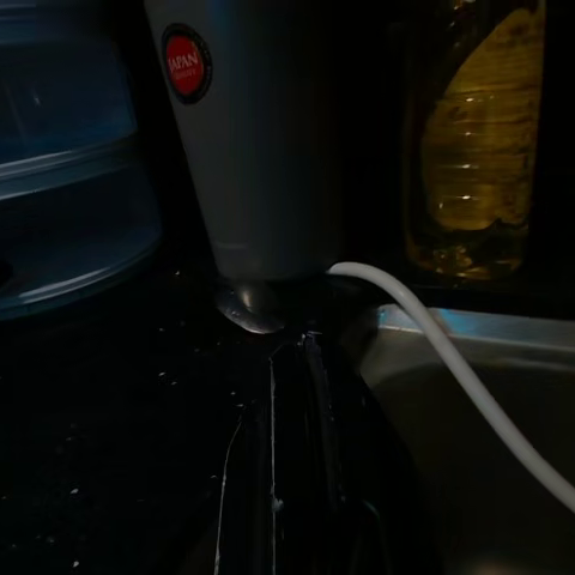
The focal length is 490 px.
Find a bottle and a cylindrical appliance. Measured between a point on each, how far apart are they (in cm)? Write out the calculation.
Bottle: pixel (478, 48), depth ~ 28.9 cm
Cylindrical appliance: pixel (247, 65), depth ~ 29.4 cm
Difference across the image ~ 13.8 cm
Depth difference = 29.4 - 28.9 = 0.5 cm
Straight-line distance = sqrt(difference across the image**2 + depth difference**2) = sqrt(13.8**2 + 0.5**2) = 13.8 cm
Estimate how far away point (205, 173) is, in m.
0.343
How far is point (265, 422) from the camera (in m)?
0.078
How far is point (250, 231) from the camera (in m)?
0.343
